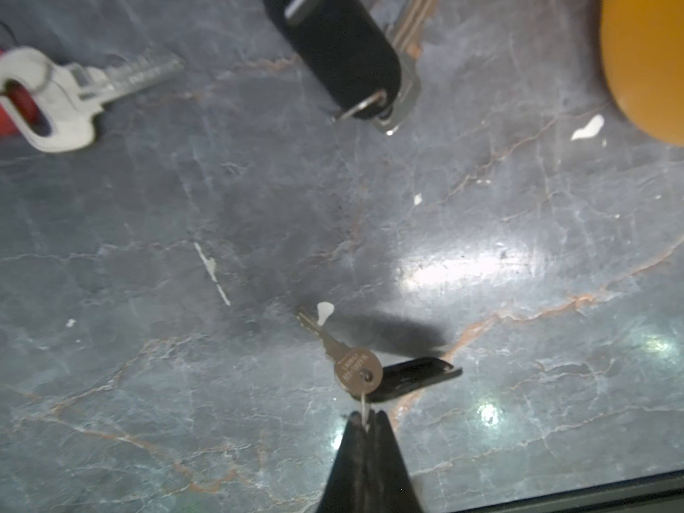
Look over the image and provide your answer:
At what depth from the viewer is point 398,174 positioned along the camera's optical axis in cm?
10.3

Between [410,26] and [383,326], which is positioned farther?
[383,326]

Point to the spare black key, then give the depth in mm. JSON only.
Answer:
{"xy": [343, 61], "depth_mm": 88}

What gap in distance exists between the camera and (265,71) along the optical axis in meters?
0.093

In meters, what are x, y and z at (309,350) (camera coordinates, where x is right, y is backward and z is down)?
(-0.013, -0.128, 0.038)

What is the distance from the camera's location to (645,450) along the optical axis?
15.2 centimetres

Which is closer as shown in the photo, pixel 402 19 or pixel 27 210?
pixel 402 19

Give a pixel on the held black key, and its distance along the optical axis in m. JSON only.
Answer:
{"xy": [354, 370], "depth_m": 0.100}

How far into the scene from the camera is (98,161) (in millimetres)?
102

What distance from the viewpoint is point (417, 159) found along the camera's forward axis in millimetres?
101

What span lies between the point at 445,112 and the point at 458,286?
0.062 meters

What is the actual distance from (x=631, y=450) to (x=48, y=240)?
290 mm

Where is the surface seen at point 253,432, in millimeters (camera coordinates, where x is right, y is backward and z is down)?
(-41, -143, 78)

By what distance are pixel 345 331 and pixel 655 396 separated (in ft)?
0.548

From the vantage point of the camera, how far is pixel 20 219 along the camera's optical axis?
10.9 cm

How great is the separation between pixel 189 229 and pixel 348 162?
0.200ft

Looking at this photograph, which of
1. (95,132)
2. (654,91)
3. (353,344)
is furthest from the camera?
(353,344)

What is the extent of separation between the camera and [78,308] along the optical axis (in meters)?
0.120

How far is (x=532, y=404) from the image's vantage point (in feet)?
0.457
